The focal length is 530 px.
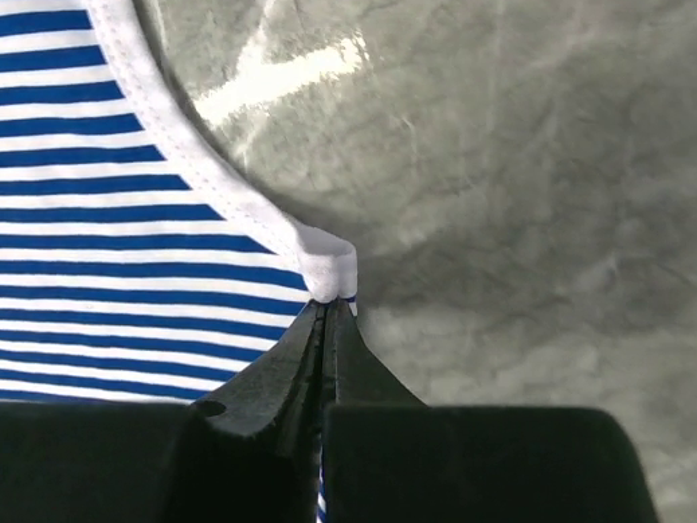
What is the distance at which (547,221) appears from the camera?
135 mm

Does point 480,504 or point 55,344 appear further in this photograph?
point 55,344

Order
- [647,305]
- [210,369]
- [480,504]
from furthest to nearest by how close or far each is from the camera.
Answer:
[210,369] > [647,305] > [480,504]

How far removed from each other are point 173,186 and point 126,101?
0.086ft

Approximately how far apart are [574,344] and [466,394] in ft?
0.115

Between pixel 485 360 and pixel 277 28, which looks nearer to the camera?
pixel 277 28

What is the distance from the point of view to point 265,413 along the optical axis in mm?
72

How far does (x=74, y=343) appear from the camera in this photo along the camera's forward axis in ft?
0.613

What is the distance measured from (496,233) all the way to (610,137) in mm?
35

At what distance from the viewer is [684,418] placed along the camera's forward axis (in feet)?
0.486

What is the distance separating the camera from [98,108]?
0.147 m

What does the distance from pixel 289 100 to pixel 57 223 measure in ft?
0.290

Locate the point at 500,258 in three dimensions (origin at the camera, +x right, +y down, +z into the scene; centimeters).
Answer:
(4.1, -0.1, 14.2)

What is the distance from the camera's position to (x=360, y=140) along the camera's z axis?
5.43 inches

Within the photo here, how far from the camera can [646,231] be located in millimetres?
130

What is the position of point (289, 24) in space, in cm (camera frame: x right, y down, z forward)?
(-1.5, -5.9, 13.0)

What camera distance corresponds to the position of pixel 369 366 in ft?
0.311

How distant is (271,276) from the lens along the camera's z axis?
15.5cm

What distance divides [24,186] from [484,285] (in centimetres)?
14.4

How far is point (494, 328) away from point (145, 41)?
12.5 cm

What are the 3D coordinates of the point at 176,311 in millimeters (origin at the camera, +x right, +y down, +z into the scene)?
(-55, 16, 169)

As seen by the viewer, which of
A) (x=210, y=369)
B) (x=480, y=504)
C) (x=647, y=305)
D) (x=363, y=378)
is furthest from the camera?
(x=210, y=369)

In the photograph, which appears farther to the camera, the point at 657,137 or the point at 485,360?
the point at 485,360
